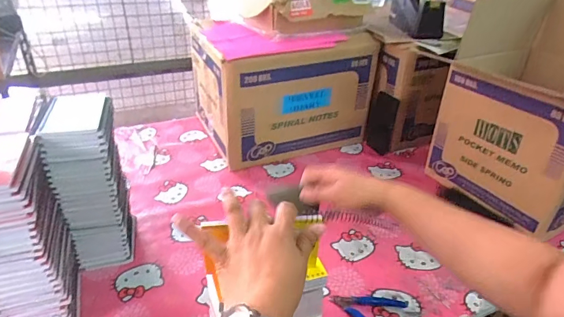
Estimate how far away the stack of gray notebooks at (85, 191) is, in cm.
68.2
